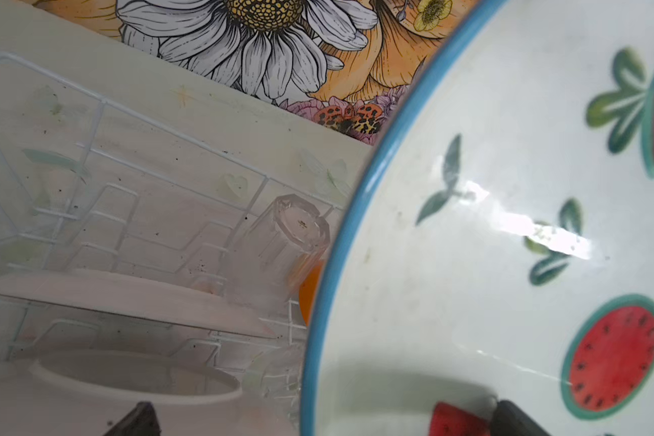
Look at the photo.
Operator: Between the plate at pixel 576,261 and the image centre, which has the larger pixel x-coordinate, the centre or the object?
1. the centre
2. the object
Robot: 2
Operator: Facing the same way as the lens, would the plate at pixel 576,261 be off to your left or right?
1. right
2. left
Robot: 1
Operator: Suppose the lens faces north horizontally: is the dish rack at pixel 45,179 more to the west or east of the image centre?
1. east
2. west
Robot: 2
